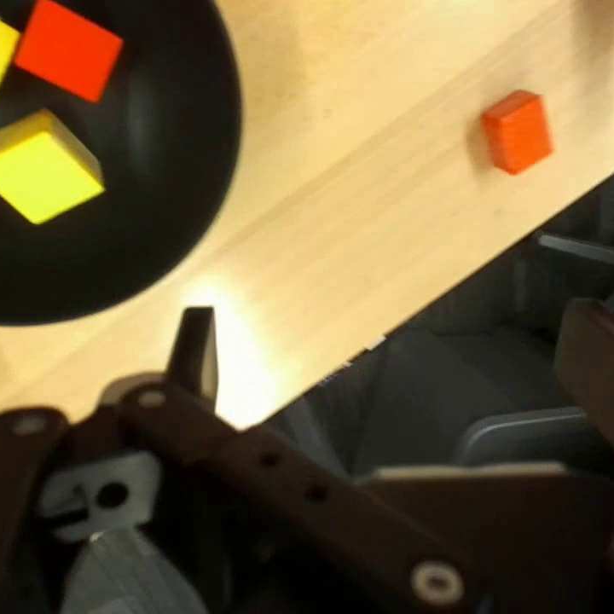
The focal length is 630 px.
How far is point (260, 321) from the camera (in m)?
0.387
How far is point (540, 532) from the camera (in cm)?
8.2
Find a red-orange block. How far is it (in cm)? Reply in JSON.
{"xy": [69, 49], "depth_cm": 25.7}
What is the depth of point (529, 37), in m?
0.350
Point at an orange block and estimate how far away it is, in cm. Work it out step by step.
Pixel: (517, 124)
Opposite edges: (508, 96), (527, 167)
Span in the image = sqrt((527 - 508)^2 + (167 - 96)^2) = 73 px
True span: about 4.2 cm
Distance = focal length * true span / span in the image = 630 * 4.2 / 73 = 36.2 cm
